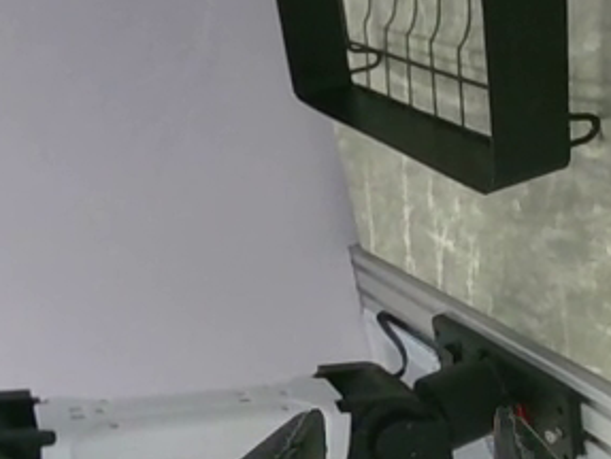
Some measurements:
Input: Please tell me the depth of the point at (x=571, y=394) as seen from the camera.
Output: Around 54.2 cm.
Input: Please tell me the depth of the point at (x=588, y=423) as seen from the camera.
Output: Around 54.0 cm.
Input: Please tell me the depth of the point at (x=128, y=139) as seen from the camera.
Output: Around 80.5 cm.
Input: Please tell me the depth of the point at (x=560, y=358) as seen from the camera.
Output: Around 55.4 cm.
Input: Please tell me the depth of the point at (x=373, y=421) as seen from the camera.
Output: Around 56.9 cm.
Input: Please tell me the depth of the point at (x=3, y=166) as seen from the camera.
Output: Around 77.8 cm.
